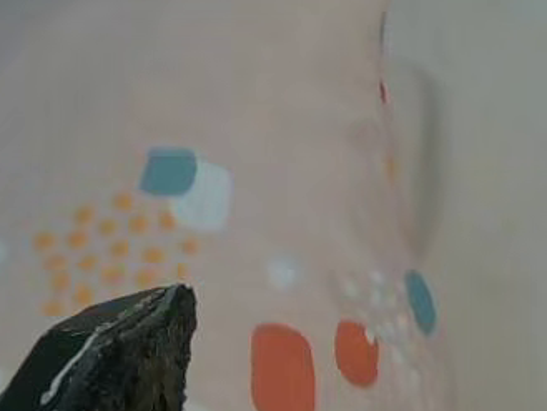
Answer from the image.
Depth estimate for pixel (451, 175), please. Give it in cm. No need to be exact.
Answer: 49 cm
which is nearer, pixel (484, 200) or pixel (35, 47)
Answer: pixel (35, 47)
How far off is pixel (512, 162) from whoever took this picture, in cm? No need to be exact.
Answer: 50 cm
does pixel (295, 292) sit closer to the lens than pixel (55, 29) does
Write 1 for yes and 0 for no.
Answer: 1
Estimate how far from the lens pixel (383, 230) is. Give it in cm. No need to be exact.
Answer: 31 cm
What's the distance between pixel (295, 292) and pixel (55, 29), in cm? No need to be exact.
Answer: 21 cm
